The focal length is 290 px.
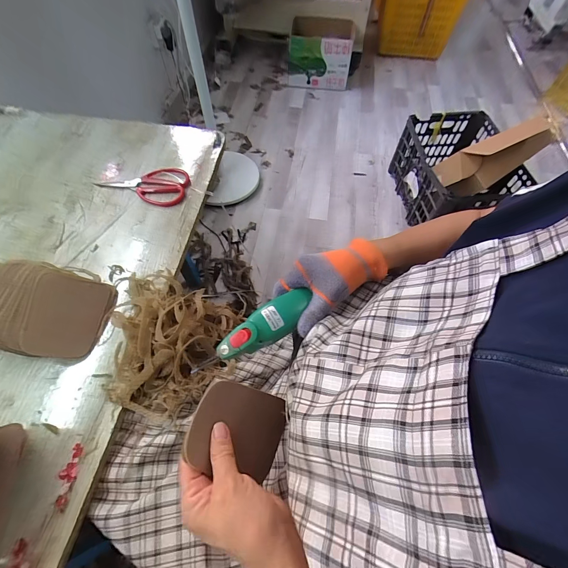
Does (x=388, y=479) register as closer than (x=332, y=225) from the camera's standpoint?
Yes

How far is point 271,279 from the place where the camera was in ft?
3.615

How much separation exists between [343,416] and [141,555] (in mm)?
305

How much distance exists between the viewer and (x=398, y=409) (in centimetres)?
17.4

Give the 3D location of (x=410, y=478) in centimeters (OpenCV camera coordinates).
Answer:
(6.6, 10.2, 15.1)

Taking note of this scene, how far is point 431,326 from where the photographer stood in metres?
0.222

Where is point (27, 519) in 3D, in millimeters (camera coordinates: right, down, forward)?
(-293, 269, 329)

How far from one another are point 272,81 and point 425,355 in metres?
2.075

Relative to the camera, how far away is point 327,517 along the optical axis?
7.37 inches

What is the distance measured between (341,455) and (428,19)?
8.905 feet

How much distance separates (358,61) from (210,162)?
5.447 ft

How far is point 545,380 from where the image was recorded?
0.142 metres

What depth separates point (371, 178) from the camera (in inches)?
54.83

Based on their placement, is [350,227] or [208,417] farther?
[350,227]

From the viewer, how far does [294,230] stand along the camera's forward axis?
1246mm

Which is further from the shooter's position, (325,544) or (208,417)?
(208,417)

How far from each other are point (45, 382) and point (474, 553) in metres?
0.504

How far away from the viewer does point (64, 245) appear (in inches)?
20.83

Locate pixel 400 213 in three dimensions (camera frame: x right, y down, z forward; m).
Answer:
(0.511, -0.308, 1.264)

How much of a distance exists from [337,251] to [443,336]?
18.0 centimetres

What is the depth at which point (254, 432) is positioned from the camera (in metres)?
0.299

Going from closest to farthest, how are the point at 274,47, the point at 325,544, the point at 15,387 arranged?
1. the point at 325,544
2. the point at 15,387
3. the point at 274,47

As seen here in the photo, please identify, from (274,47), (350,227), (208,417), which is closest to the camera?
(208,417)
